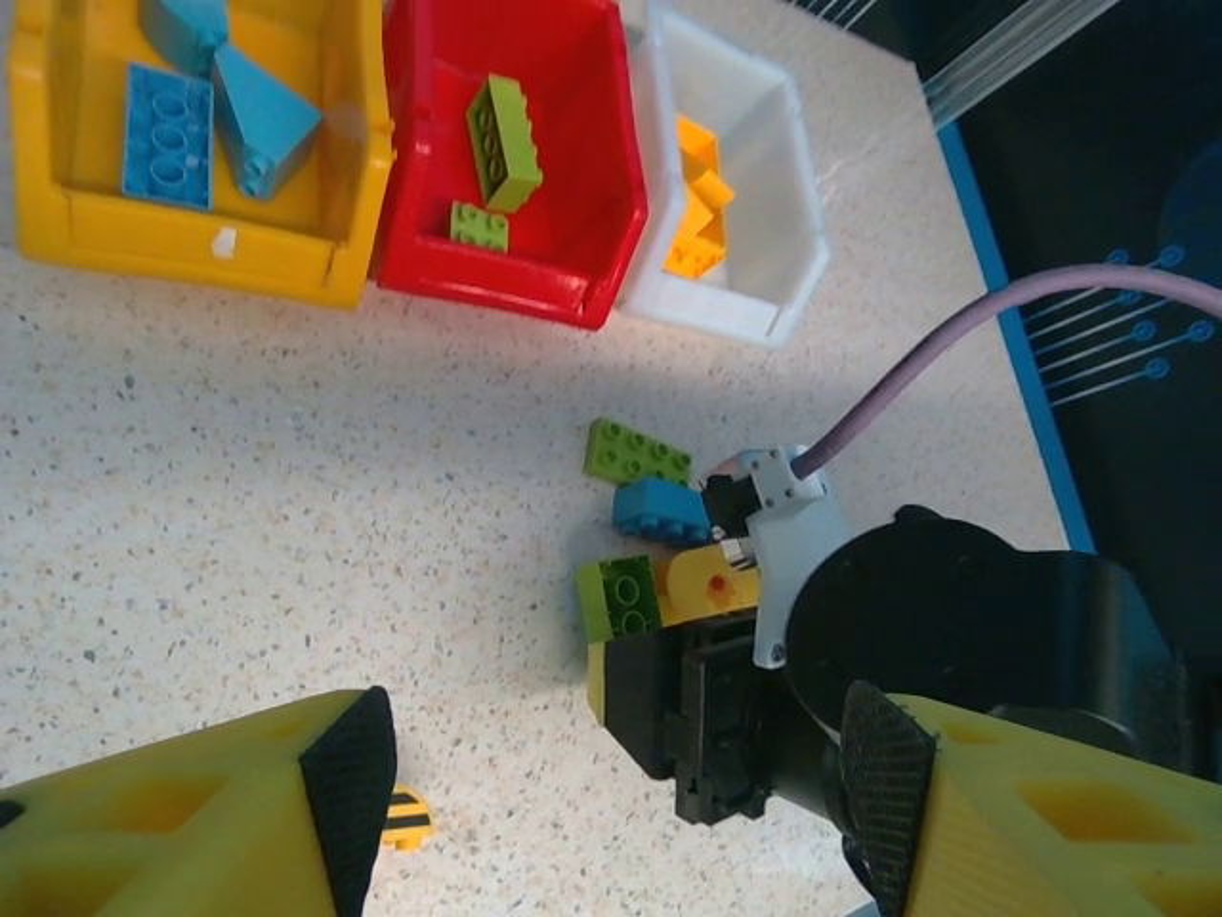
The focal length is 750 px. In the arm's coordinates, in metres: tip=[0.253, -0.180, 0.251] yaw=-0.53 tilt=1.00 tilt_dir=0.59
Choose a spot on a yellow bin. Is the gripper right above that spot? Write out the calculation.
Yellow bin: pixel (302, 247)
Going straight down, the gripper lands at: (262, 745)
Offset right in the image ~ -0.025 m (as if seen from straight overhead; perspective puts the point's pixel right of the landing spot)
Offset up in the image ~ 0.188 m
Image right, in the arm's axes = (cos(yaw), sin(yaw)) = (cos(-0.53), sin(-0.53)) = (0.863, -0.506)
Image up, in the arm's axes = (-sin(yaw), cos(yaw)) = (0.506, 0.863)
Move = offset right * image right + offset up * image up = -0.025 * (0.863, -0.506) + 0.188 * (0.506, 0.863) = (0.074, 0.175) m
New position = tip + move = (0.253, -0.180) + (0.074, 0.175) = (0.327, -0.005) m
Distance to move = sqrt(0.074**2 + 0.175**2) = 0.190 m
Lined up (within 0.02 m)? 0.190 >= 0.02, so no
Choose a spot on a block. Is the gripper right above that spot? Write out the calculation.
Block: pixel (167, 138)
Going straight down, the gripper lands at: (262, 745)
Offset right in the image ~ -0.083 m
Offset up in the image ~ 0.234 m
Image right, in the arm's axes = (cos(yaw), sin(yaw)) = (cos(-0.53), sin(-0.53)) = (0.863, -0.506)
Image up, in the arm's axes = (-sin(yaw), cos(yaw)) = (0.506, 0.863)
Move = offset right * image right + offset up * image up = -0.083 * (0.863, -0.506) + 0.234 * (0.506, 0.863) = (0.047, 0.244) m
New position = tip + move = (0.253, -0.180) + (0.047, 0.244) = (0.300, 0.064) m
Distance to move = sqrt(0.047**2 + 0.244**2) = 0.248 m
Lined up (within 0.02 m)? 0.248 >= 0.02, so no
